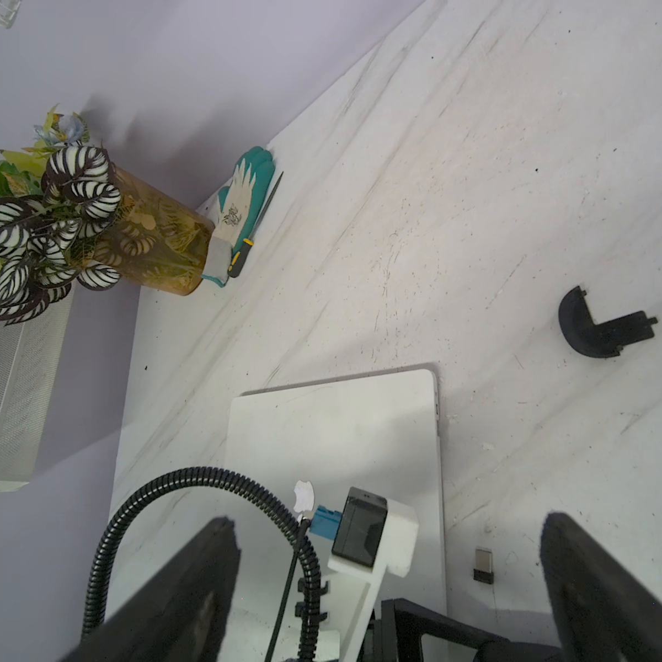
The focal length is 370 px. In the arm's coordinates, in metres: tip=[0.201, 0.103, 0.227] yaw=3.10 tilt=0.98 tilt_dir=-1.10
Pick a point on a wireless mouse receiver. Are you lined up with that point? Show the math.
Wireless mouse receiver: at (482, 565)
Going straight down, the gripper lands at: (569, 493)
Error right in the image ≈ -0.066 m
Error up in the image ≈ -0.049 m
Image right, in the arm's axes = (cos(yaw), sin(yaw)) = (cos(3.10), sin(3.10)) = (-0.999, 0.042)
Image up, in the arm's axes = (-sin(yaw), cos(yaw)) = (-0.042, -0.999)
Move = error right × image right + error up × image up = -0.066 × (-0.999, 0.042) + (-0.049) × (-0.042, -0.999) = (0.068, 0.046) m
New position = tip + move = (0.201, 0.103) + (0.068, 0.046) = (0.269, 0.149) m
Length of the move = √(0.068² + 0.046²) = 0.082 m
Lined up (within 0.02 m)? 0.082 ≥ 0.02, so no
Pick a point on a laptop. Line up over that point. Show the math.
Laptop: at (338, 424)
Going straight down, the gripper lands at: (569, 493)
Error right in the image ≈ -0.205 m
Error up in the image ≈ 0.054 m
Image right, in the arm's axes = (cos(yaw), sin(yaw)) = (cos(3.10), sin(3.10)) = (-0.999, 0.042)
Image up, in the arm's axes = (-sin(yaw), cos(yaw)) = (-0.042, -0.999)
Move = error right × image right + error up × image up = -0.205 × (-0.999, 0.042) + 0.054 × (-0.042, -0.999) = (0.203, -0.063) m
New position = tip + move = (0.201, 0.103) + (0.203, -0.063) = (0.404, 0.040) m
Length of the move = √(0.203² + (-0.063)²) = 0.213 m
Lined up already (within 0.02 m)? 0.213 ≥ 0.02, so no
